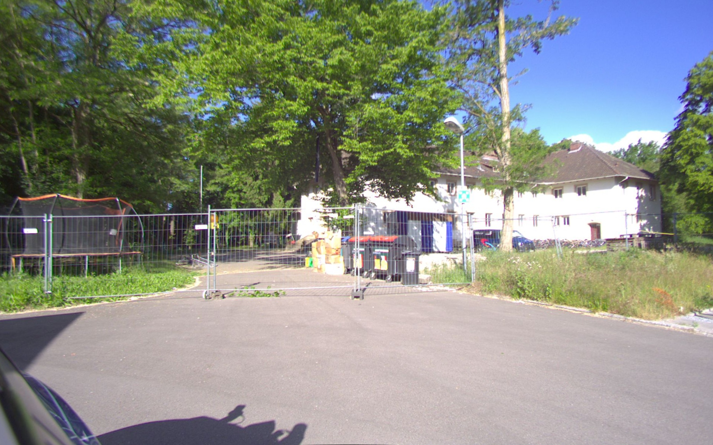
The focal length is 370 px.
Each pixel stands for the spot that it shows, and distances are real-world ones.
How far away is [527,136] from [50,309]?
19.5 metres

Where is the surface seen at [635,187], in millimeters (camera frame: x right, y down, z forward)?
(31189, -3573, 40597)

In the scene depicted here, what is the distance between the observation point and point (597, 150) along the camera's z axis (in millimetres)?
45637

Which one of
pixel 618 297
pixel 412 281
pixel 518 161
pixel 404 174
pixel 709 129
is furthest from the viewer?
pixel 709 129

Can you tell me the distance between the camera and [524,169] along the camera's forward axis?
58.8 ft

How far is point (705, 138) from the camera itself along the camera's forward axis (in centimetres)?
3294

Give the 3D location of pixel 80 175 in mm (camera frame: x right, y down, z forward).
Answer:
(-14243, -2346, 19464)

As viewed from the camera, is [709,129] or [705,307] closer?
[705,307]

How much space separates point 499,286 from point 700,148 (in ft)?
123

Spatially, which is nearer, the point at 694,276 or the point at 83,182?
the point at 694,276

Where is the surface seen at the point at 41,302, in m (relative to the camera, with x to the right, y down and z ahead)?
(-6.54, 1.67, 7.83)

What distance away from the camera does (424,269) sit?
12.3 metres

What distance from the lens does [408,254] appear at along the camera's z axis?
10.8 metres

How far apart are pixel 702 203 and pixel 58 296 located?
47078 millimetres

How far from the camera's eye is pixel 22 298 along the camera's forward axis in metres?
7.64

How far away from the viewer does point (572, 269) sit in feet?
28.6

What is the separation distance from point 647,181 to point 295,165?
43.8 meters

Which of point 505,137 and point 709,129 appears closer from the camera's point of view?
point 505,137

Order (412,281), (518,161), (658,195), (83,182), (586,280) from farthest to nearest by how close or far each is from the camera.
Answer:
1. (658,195)
2. (83,182)
3. (518,161)
4. (412,281)
5. (586,280)

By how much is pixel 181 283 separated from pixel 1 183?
2600cm

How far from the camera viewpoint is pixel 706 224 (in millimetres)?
33635

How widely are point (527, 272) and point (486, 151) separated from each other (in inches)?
444

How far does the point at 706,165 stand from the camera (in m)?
33.4
